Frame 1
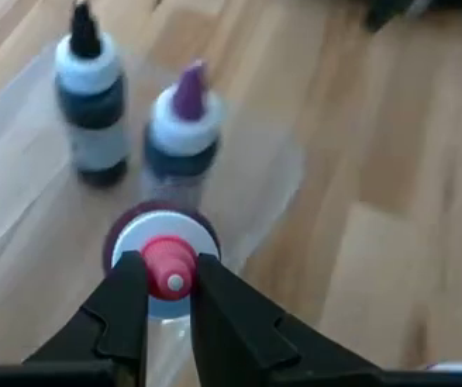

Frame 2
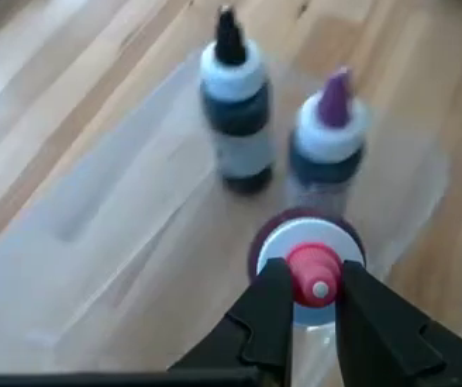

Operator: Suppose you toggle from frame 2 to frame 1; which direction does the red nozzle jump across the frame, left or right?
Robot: left
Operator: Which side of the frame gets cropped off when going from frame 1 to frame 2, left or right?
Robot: right
